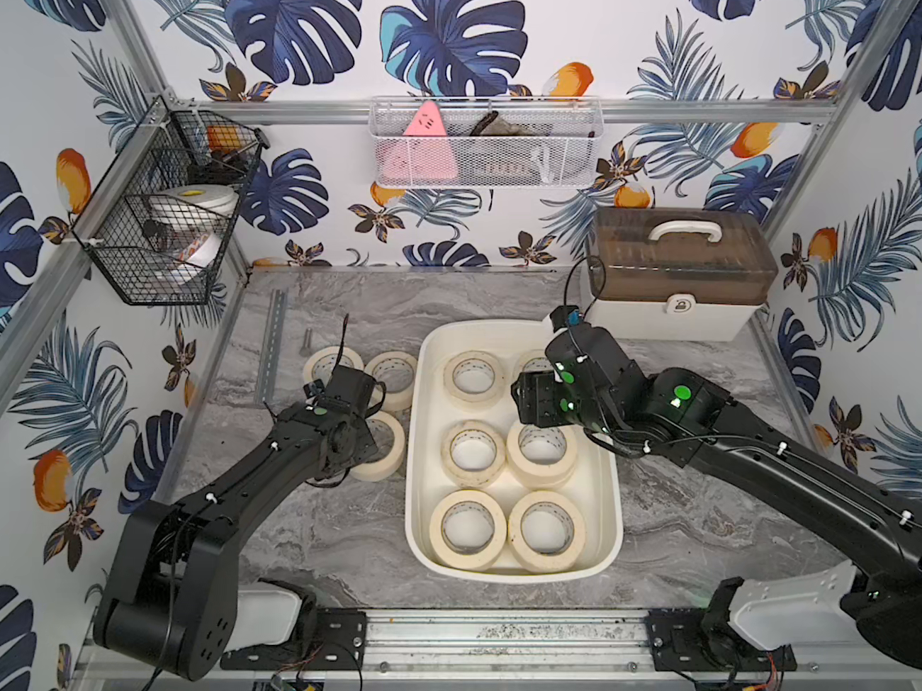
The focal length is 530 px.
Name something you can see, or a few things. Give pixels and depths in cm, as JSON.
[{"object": "white object in basket", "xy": [183, 220], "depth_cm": 82.2}, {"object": "aluminium base rail", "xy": [441, 642], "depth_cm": 76.8}, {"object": "brown lidded storage box", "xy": [683, 274], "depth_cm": 97.0}, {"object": "black wire basket", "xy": [160, 220], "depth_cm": 82.4}, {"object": "pink triangular object", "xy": [424, 153], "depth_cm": 88.6}]
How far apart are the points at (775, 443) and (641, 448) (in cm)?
11.2
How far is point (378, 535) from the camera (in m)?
0.86
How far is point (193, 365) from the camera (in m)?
1.08
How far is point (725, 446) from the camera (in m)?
0.47
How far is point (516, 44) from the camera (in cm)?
87.1
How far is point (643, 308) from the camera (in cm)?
101.0
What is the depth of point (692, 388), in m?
0.50
